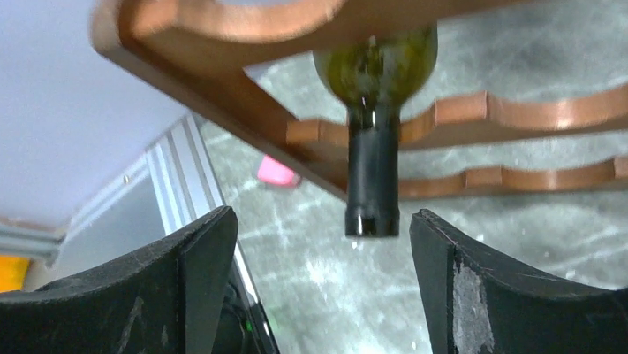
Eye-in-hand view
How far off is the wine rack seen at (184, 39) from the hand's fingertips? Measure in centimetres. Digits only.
9
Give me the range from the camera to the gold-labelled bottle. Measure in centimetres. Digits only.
21
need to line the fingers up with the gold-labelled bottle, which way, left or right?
right
